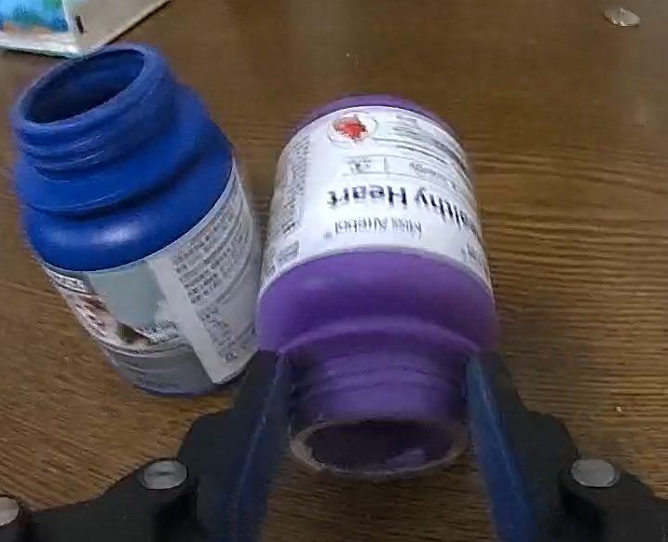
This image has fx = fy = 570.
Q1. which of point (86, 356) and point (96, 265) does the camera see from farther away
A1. Point (86, 356) is further away.

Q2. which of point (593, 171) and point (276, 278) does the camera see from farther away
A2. Point (593, 171) is further away.

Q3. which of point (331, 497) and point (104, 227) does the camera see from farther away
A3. Point (331, 497) is further away.

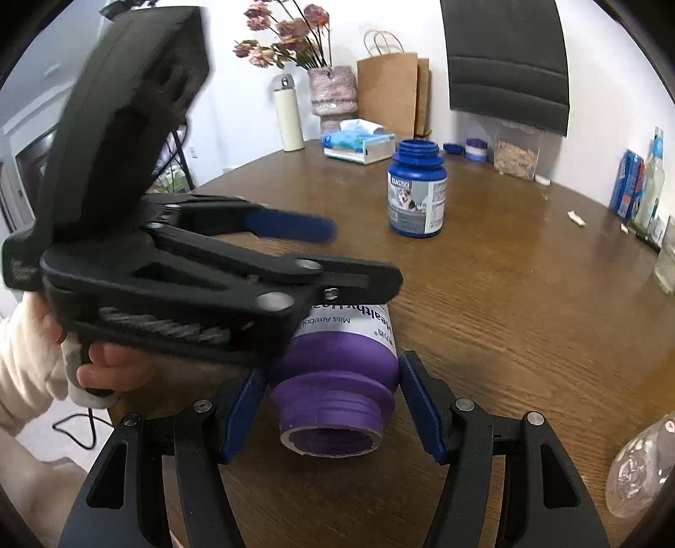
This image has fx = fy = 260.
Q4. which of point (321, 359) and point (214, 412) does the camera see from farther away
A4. Point (321, 359) is further away.

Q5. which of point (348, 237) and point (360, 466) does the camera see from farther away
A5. Point (348, 237) is further away.

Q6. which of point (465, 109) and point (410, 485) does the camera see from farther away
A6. Point (465, 109) is further away.

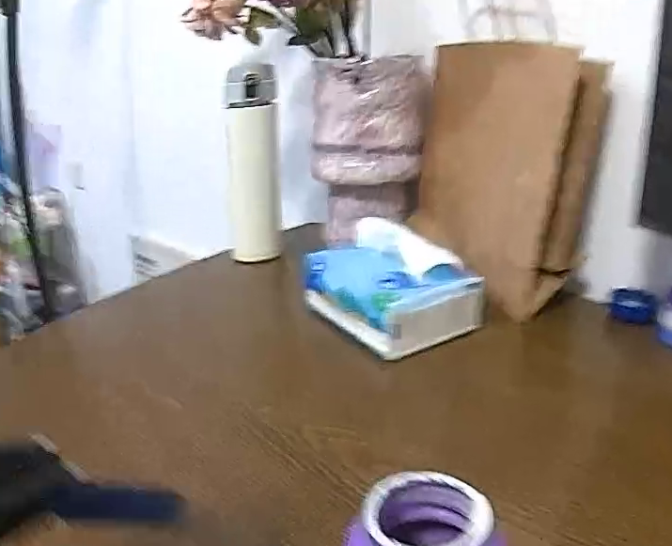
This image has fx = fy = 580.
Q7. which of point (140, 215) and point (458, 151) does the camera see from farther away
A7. Point (140, 215) is further away.

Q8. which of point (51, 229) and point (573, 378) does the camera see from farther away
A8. Point (51, 229) is further away.

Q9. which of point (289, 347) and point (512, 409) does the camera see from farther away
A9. Point (289, 347) is further away.

